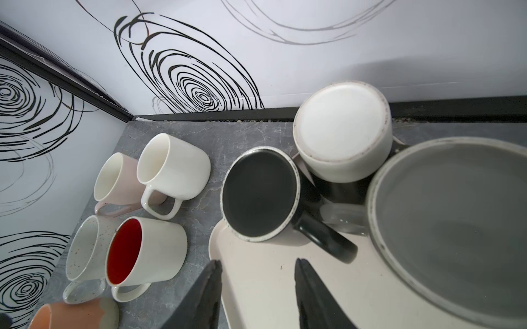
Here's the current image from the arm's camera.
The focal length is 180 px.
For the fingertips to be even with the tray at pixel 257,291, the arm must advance 3 in.
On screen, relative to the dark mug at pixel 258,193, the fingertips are lower.
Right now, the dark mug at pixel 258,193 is 3 in from the gripper tips.
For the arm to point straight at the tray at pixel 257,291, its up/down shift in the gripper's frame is 6 in down.
